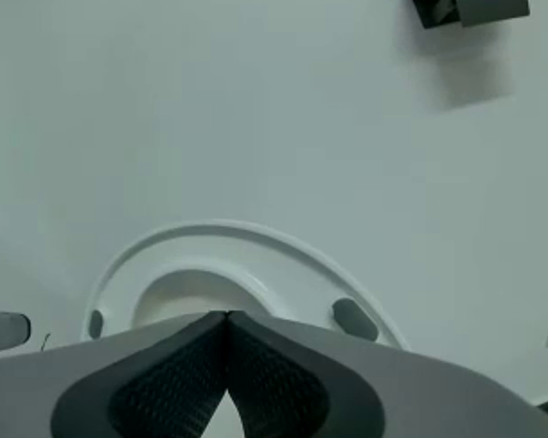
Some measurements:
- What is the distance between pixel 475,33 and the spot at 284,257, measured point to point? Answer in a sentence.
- In the real scene, pixel 475,33 and the spot at 284,257 are separated by 49.6 cm, point to point.
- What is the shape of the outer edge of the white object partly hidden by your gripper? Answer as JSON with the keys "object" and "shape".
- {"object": "white object", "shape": "round"}
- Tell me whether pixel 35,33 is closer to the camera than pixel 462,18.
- No.
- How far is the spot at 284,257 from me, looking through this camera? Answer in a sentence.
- The spot at 284,257 is at a depth of 21.2 cm.
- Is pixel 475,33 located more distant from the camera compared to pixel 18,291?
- No.
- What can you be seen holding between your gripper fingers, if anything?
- Nothing visible
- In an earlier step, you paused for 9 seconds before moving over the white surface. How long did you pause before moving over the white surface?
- I paused for 9 seconds.
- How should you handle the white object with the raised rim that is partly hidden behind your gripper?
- Open your fingers and approach its rim slowly, gripping gently so it doesn't tip or slide.
